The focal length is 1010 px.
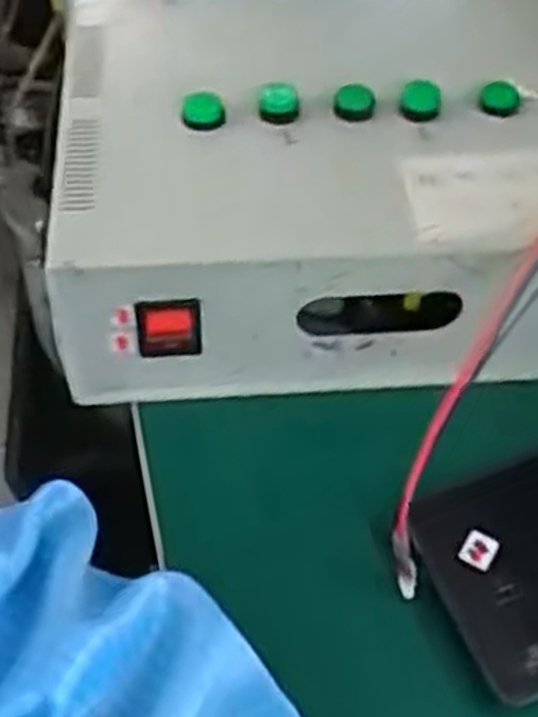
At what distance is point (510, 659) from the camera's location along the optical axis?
33.8cm

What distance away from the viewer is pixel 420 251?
14.53 inches

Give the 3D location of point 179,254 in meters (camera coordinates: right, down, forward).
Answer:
(-0.032, -0.037, 0.361)

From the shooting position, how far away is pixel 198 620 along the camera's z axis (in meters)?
0.285

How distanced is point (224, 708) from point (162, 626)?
0.028 meters

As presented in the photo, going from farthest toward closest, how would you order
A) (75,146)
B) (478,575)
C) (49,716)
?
(75,146)
(478,575)
(49,716)

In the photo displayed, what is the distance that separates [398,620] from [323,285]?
125 mm

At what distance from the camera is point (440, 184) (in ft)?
1.266

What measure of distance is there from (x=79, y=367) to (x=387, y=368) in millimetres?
126

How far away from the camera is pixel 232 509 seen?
18.23 inches

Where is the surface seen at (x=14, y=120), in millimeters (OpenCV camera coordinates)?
(-262, -245, 1037)

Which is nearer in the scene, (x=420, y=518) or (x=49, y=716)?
(x=49, y=716)

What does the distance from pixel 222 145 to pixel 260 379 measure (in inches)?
3.85

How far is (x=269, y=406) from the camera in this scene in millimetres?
430

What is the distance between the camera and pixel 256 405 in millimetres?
430

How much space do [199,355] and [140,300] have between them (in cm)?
3.8

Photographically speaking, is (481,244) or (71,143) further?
(71,143)

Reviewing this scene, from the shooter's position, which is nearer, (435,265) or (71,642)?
(71,642)

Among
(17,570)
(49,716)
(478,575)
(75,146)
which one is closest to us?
(49,716)

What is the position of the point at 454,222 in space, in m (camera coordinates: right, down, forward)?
(0.069, -0.050, 0.371)

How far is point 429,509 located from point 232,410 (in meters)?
0.099

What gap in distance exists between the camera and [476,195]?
15.04 inches

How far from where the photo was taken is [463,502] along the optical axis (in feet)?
1.232
